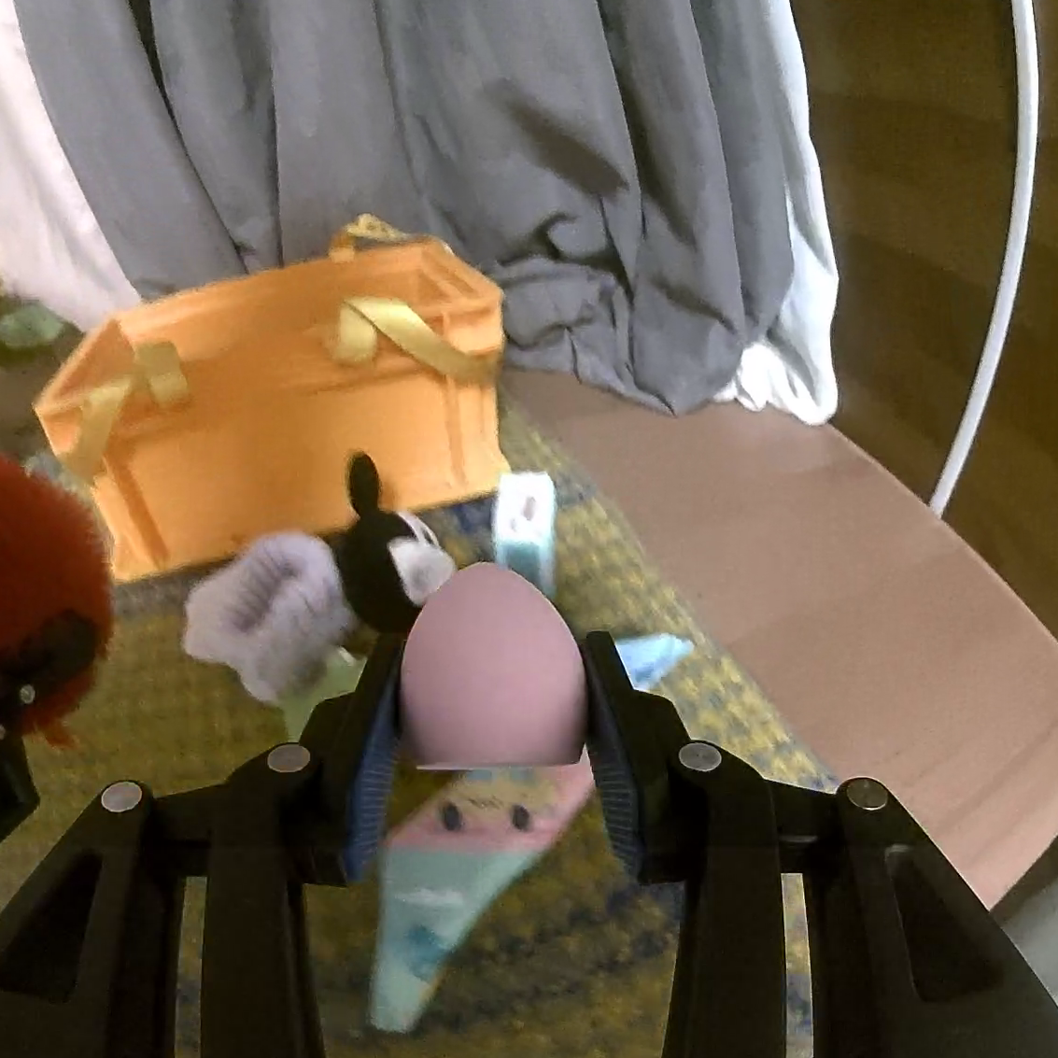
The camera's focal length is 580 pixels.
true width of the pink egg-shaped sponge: 1.3 inches.
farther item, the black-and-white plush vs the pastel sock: The black-and-white plush.
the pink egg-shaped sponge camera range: 3.8 inches.
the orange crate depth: 13.0 inches.
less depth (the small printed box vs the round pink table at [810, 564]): The small printed box.
